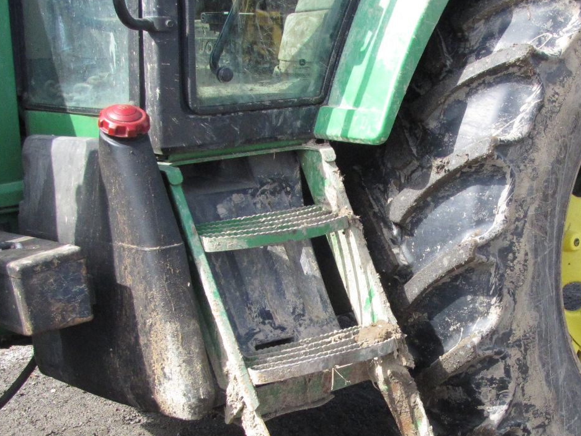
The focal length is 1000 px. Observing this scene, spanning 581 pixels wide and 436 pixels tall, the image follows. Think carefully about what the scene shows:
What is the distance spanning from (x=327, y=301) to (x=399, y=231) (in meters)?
0.24

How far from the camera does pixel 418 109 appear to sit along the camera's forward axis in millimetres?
2386

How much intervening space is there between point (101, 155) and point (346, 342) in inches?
25.5

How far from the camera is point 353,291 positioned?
90.8 inches

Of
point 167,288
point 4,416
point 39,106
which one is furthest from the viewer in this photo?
point 4,416

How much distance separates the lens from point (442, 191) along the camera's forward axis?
2.30 m

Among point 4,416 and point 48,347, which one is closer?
point 48,347

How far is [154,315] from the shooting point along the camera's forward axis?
2.09 m

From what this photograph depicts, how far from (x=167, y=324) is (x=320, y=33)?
0.80m

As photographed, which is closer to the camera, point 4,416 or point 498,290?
point 498,290

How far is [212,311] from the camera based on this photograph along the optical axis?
2.08m

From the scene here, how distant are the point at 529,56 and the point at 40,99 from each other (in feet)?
3.82

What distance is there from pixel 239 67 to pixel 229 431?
1472 millimetres

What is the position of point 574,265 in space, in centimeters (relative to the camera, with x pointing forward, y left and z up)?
(267, -78, -13)

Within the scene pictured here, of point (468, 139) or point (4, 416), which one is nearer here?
point (468, 139)

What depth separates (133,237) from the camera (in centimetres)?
209

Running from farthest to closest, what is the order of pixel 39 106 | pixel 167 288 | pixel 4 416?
pixel 4 416 → pixel 39 106 → pixel 167 288

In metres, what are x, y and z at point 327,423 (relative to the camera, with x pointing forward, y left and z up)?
(3.38, -0.13, -0.70)

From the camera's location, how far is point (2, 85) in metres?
2.50

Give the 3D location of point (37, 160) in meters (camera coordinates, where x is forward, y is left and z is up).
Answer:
(2.39, 0.57, 0.13)

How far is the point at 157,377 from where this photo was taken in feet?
6.95

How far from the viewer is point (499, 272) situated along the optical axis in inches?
88.0

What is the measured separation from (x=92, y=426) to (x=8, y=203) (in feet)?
4.14
